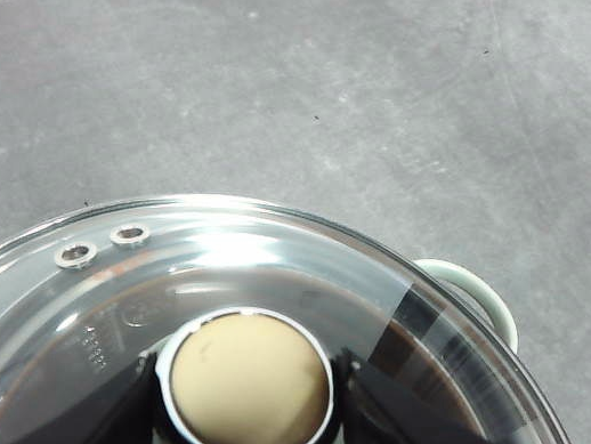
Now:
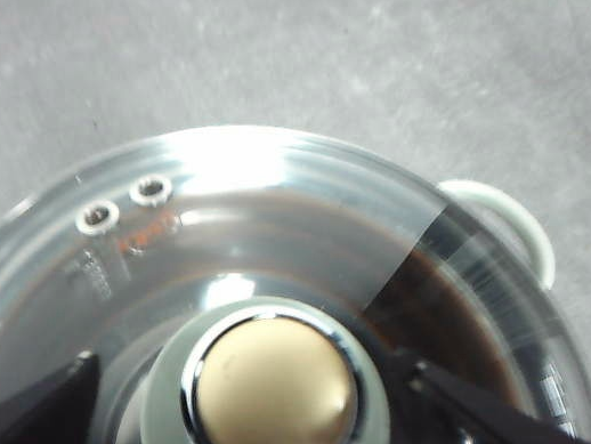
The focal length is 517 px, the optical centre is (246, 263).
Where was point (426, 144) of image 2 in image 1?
[394, 217]
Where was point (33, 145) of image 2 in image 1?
[26, 224]
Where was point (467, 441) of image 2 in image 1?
on the gripper
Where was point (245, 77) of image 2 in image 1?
[226, 158]
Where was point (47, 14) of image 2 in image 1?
[40, 103]
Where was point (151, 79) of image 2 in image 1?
[138, 161]
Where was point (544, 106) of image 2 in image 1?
[498, 181]
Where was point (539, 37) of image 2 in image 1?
[489, 119]
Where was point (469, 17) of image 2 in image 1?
[426, 103]
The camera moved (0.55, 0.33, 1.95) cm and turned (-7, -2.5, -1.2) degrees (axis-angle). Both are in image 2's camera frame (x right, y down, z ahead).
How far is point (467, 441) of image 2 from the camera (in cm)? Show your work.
Match in image 1: it moves with the camera, so can't triangulate
Depth by eye ≈ 9.9 cm
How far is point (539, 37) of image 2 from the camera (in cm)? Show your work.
Match in image 1: (489, 119)
Lens distortion: small
Corrected for the turn = (489, 119) rotated by (7, 2.5, 1.2) degrees = (532, 50)
Parallax in y = 50 − 37 = 13 px
Pixels from centre = 50 − 263 = -213 px
Depth = (focal length × move down − pixels from centre × move ahead) ÷ parallax = (517 × 0.33 − (-213) × 1.95) ÷ 13 = (170.61 − (-415.35)) ÷ 13 = 585.96 ÷ 13 = 45.1 cm
